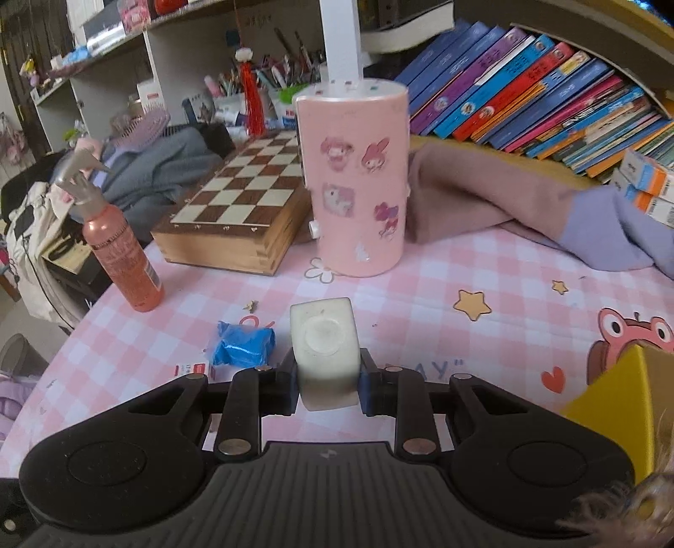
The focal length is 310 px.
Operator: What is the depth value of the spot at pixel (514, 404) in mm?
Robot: 67mm.
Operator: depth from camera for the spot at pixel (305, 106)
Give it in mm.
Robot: 196mm.
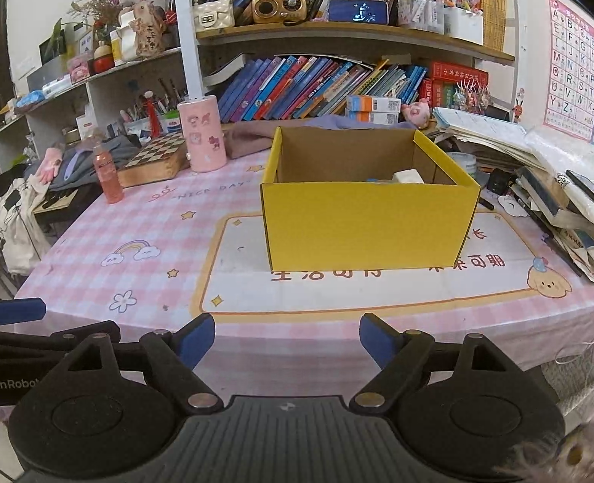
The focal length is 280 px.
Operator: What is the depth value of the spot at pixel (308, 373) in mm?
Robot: 293mm.
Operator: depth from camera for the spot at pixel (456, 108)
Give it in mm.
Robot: 689mm.
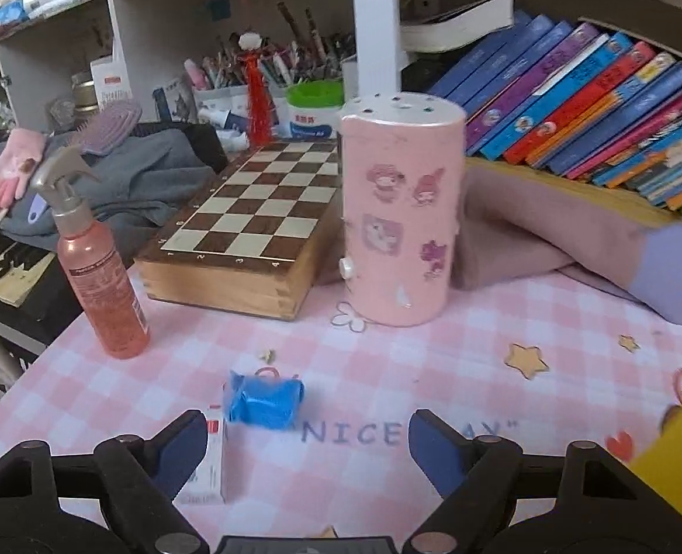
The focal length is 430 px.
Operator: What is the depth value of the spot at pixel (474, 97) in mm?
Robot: 474mm.
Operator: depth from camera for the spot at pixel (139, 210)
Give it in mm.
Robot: 434mm.
